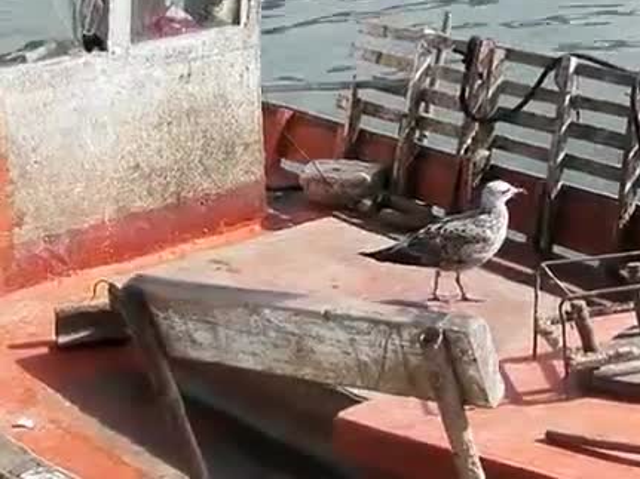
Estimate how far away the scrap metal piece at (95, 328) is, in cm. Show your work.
Endpoints: (54, 329), (124, 322)
Real size ≈ 26.3 cm
Apparent size = sqrt((124 - 54)^2 + (329 - 322)^2) = 70 px
Focal length ≈ 1600 px
Depth = focal length * real size / apparent size = 1600 * 26.3 / 70 = 601.1 cm
